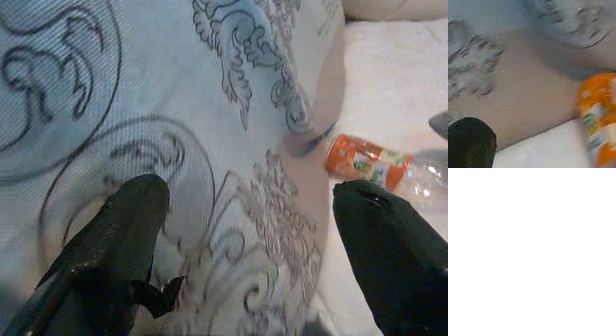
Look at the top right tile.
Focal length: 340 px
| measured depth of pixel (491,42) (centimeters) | 31.7 |
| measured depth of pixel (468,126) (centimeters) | 9.5 |
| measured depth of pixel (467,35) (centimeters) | 30.7 |
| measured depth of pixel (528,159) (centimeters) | 32.0 |
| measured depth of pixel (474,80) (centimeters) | 31.7 |
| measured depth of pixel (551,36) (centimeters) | 32.2 |
